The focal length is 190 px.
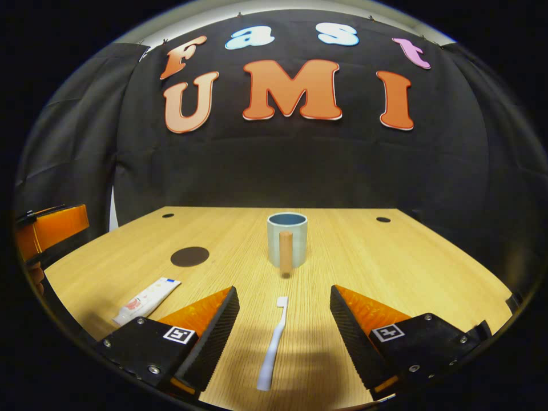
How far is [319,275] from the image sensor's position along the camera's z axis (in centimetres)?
29.2

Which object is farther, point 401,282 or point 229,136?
point 229,136

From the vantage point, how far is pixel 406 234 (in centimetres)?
40.5

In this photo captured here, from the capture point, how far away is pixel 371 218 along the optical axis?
0.54m

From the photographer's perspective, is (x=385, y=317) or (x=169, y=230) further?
(x=169, y=230)

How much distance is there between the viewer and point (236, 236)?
46.3 cm

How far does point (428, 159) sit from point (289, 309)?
77.0cm

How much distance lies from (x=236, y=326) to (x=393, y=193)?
2.324 feet

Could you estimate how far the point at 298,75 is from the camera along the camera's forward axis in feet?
1.57

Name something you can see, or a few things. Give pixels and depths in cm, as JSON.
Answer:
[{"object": "counter", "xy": [399, 257], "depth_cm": 30.9}, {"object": "toothbrush", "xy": [273, 345], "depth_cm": 15.3}, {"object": "cup", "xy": [287, 239], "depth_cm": 26.6}]

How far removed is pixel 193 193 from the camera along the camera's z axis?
72.7 cm

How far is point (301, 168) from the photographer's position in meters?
0.63

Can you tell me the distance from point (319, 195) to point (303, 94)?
0.42 metres

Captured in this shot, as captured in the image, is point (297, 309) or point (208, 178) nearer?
point (297, 309)

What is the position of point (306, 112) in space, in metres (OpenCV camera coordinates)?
(0.106, -0.360, 0.540)

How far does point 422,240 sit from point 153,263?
671mm

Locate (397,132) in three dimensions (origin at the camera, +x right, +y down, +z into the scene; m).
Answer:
(0.448, -0.313, 0.505)

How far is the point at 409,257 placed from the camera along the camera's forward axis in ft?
0.98
